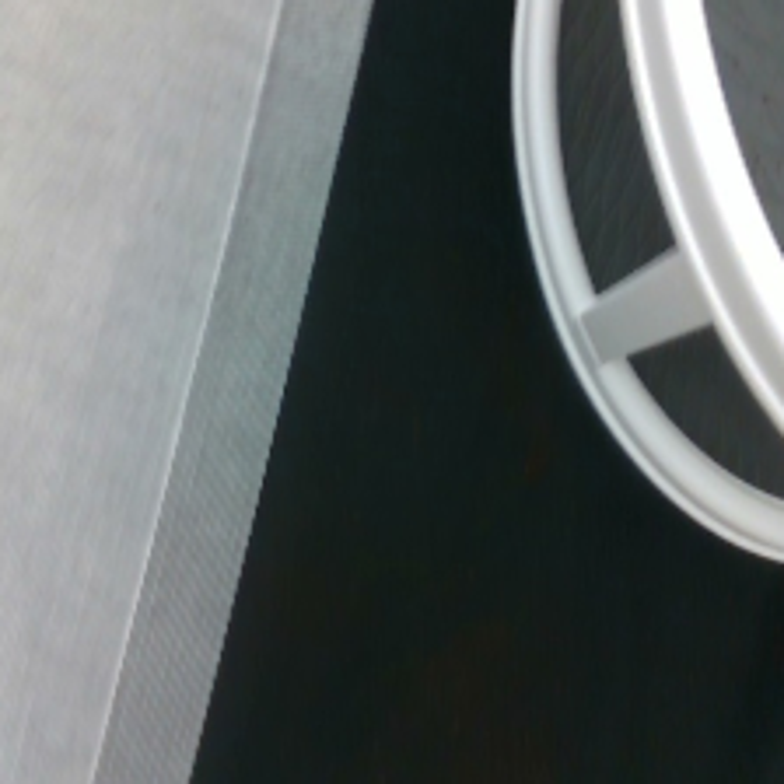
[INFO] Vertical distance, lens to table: 16.4 inches
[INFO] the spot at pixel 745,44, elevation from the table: 6.8 inches
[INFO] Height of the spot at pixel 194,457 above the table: 0.0 inches
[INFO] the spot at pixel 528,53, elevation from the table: 1.1 inches
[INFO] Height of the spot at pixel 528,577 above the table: 0.0 inches
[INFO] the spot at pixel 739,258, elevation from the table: 7.0 inches
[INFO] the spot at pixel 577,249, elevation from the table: 0.9 inches
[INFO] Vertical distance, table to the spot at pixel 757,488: 0.6 inches
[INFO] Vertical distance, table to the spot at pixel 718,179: 7.1 inches
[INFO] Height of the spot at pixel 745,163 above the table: 6.8 inches
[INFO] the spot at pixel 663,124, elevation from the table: 6.7 inches
